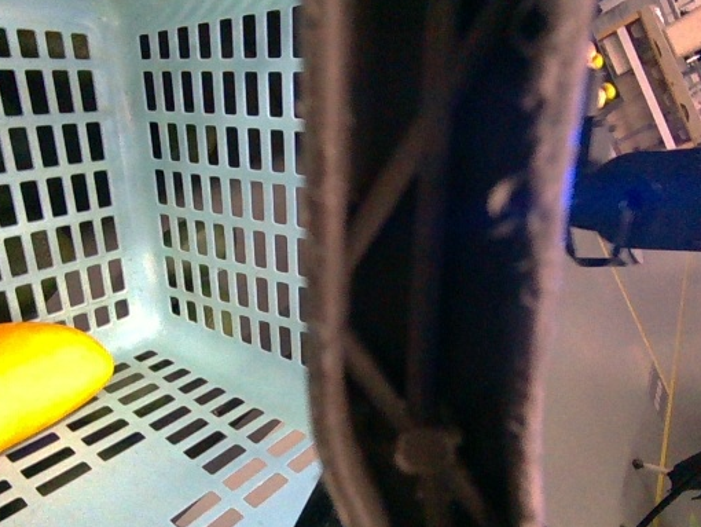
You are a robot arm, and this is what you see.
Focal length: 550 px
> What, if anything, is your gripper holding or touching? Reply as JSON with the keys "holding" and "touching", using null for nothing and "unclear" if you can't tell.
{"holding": "unclear", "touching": "unclear"}
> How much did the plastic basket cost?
I can't tell the basket's price from a photo.
> Estimate depth: the basket seen at [206, 165].
about 302 millimetres
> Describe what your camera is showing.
A large, dark, blurry part with crossing ribs runs down the middle of the view, with a pale blue-green slotted plastic basket holding a smooth yellow-orange object on the left, and a grey floor with yellow lines and some background clutter on the right.
